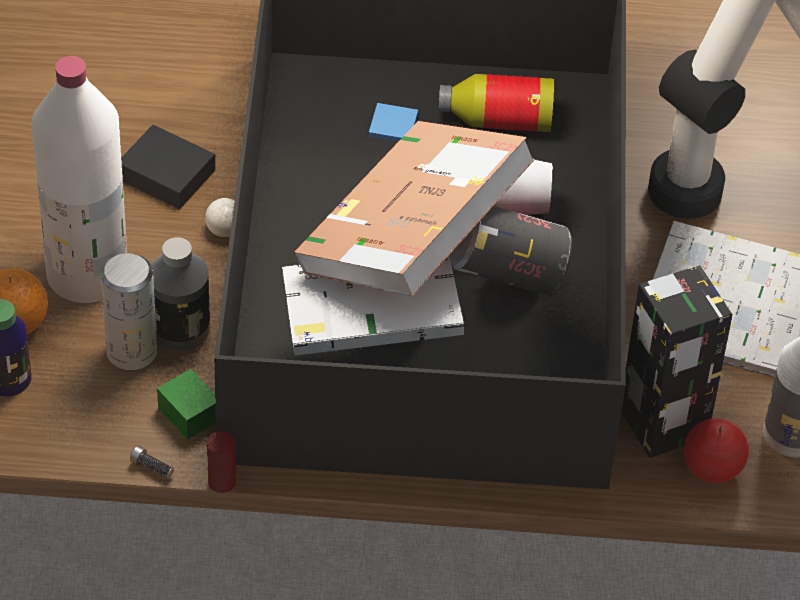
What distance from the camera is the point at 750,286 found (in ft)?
9.512

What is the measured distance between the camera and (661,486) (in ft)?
8.975

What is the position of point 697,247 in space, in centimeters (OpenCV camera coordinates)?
(32.5, -5.7, 293.3)

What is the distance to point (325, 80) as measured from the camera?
3.092m

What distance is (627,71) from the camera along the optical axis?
312.3 centimetres

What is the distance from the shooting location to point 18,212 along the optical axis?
2947mm

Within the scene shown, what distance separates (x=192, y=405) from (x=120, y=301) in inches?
5.11

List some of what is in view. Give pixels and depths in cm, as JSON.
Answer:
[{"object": "can", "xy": [516, 251], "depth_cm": 273.2}, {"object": "cylinder", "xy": [221, 461], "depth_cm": 267.1}]

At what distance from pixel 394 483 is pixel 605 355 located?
282 mm

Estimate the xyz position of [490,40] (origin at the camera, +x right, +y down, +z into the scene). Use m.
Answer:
(0.104, -0.298, 3.084)

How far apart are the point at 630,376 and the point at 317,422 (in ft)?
1.074

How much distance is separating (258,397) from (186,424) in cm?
12.1

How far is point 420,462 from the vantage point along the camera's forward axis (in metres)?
2.714

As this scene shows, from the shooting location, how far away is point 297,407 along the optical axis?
265.6 cm

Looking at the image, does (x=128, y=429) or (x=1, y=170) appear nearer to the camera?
(x=128, y=429)

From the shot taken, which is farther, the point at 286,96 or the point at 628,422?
the point at 286,96

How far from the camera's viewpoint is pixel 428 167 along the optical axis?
2.770m
